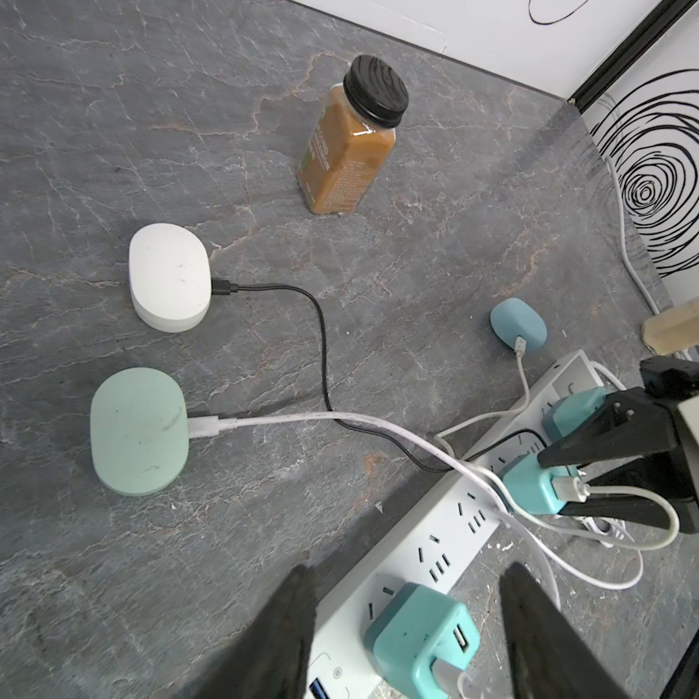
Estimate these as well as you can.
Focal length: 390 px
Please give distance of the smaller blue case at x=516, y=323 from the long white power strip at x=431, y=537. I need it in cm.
21.5
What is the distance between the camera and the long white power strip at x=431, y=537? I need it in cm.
25.2
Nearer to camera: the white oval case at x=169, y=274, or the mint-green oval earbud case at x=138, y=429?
mint-green oval earbud case
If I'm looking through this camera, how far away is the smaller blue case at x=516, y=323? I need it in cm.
38.7
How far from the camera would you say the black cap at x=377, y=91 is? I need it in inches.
9.8
